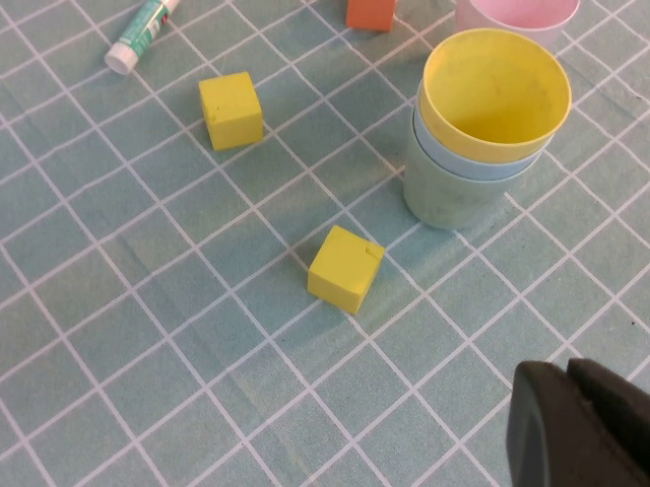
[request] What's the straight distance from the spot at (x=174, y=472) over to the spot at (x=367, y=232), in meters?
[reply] 0.190 meters
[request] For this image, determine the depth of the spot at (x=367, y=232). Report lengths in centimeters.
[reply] 41.7 centimeters
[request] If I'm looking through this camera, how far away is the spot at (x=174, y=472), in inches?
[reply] 13.8 inches
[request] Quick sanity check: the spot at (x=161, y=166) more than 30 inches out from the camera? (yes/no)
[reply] no
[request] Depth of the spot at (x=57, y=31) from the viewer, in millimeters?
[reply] 476 millimeters
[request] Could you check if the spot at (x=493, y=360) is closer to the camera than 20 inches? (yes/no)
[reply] yes
